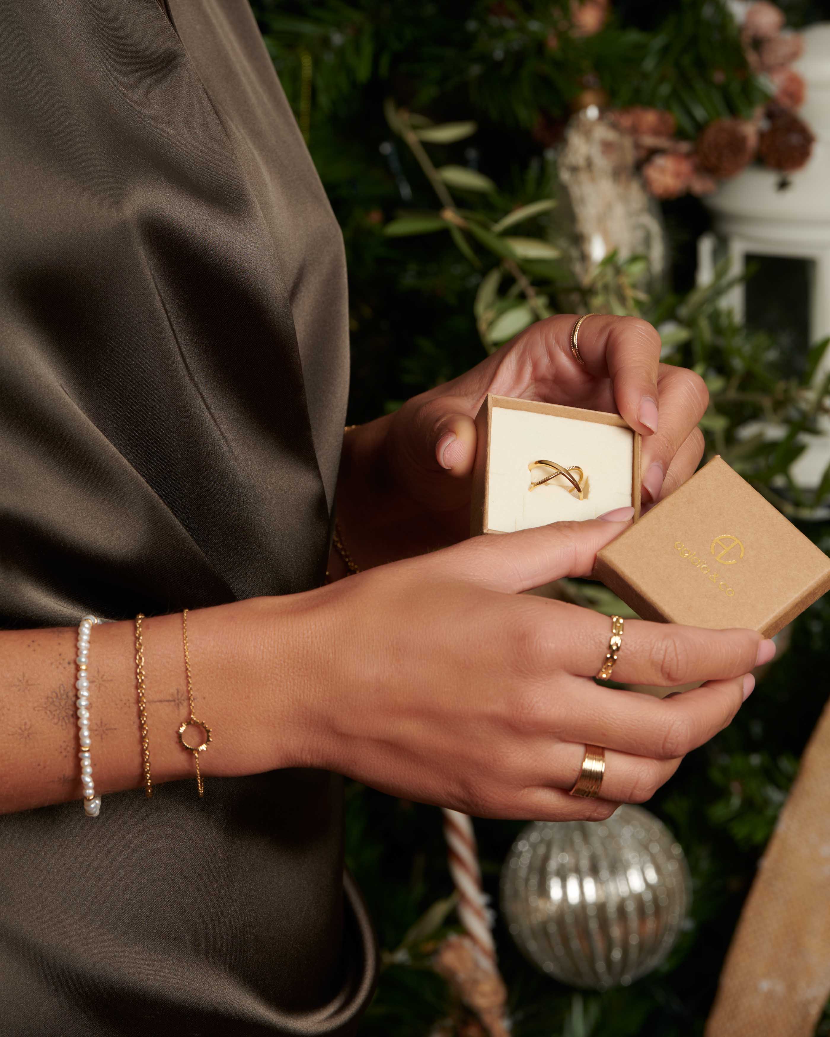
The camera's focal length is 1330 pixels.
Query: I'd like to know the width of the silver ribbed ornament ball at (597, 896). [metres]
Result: 0.075 m.
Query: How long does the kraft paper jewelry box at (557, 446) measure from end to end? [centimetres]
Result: 4.8 cm.
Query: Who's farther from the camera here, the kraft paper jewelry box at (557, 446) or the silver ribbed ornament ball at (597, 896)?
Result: The silver ribbed ornament ball.
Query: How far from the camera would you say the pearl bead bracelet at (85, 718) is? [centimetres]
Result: 33.9 cm.
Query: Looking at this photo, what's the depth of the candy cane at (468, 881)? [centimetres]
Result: 58.7 cm.
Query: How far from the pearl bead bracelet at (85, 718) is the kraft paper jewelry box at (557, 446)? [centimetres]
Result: 15.6 cm.
